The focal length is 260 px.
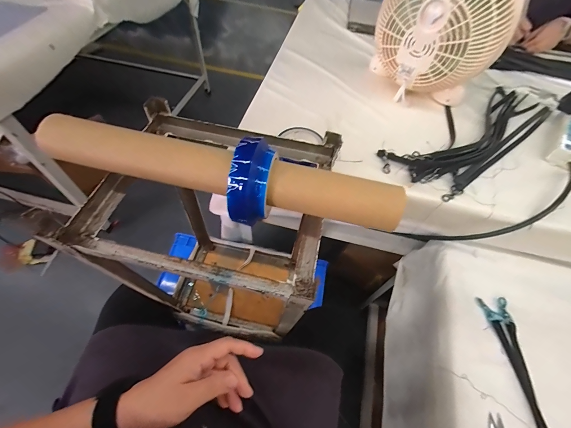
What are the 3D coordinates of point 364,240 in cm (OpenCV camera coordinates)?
(21.4, 7.1, 71.0)

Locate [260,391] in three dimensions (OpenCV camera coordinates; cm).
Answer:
(-4.5, 32.3, 47.7)

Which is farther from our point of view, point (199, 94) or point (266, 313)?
point (199, 94)

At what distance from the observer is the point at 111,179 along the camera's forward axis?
398mm

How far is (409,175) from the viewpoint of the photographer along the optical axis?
51.7 centimetres

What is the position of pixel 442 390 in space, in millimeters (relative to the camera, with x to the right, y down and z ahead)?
(266, 300, 445)

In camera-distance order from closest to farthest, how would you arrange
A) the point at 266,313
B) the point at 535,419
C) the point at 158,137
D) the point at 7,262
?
1. the point at 158,137
2. the point at 535,419
3. the point at 266,313
4. the point at 7,262

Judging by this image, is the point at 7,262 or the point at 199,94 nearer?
the point at 7,262

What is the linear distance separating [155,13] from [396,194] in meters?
1.402

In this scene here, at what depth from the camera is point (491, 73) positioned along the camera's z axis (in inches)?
31.53

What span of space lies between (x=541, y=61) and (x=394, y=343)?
108.5 centimetres

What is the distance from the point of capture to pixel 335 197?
0.344 m

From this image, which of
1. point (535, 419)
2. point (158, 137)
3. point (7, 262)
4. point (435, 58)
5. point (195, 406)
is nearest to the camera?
point (195, 406)

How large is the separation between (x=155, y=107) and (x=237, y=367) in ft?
1.440

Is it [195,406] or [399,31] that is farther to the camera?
[399,31]

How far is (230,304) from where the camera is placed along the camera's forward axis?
743 mm

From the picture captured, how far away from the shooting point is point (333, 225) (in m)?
0.698

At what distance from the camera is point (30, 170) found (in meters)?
1.235

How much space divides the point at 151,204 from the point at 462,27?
1414 mm

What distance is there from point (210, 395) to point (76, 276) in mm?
1493

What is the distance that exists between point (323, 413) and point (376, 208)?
393 mm

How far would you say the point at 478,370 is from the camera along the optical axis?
1.469 ft

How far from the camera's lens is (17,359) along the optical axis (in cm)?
149.9
